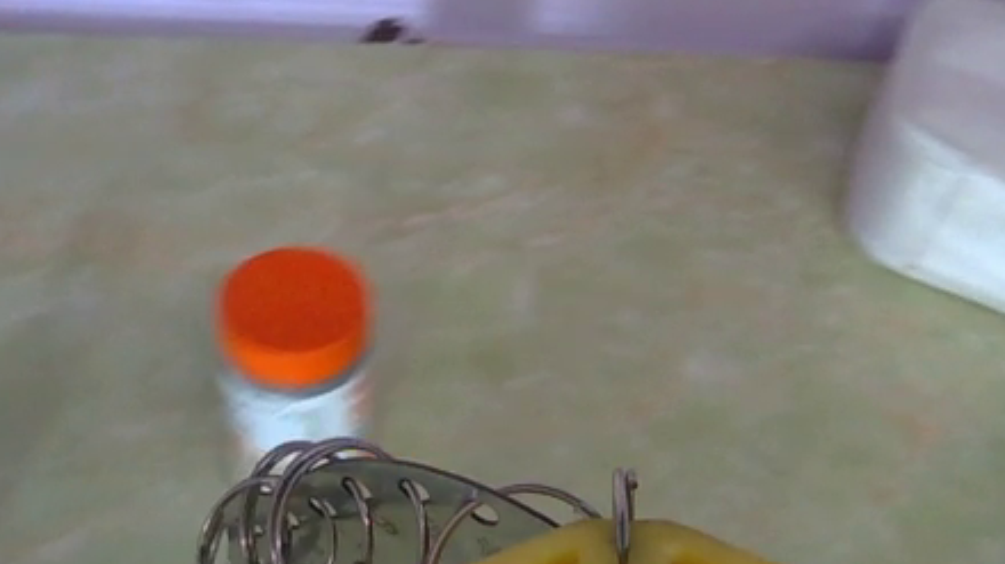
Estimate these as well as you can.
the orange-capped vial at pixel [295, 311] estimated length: 0.069 metres.
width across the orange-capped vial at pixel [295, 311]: 0.049 metres.
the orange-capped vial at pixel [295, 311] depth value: 0.309 metres.
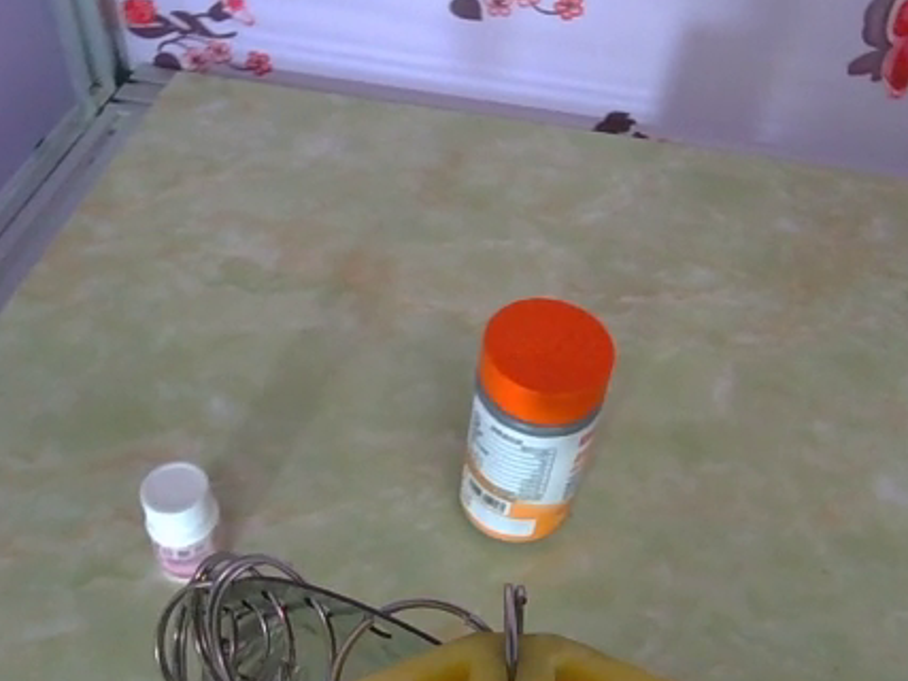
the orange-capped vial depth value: 0.313 metres.
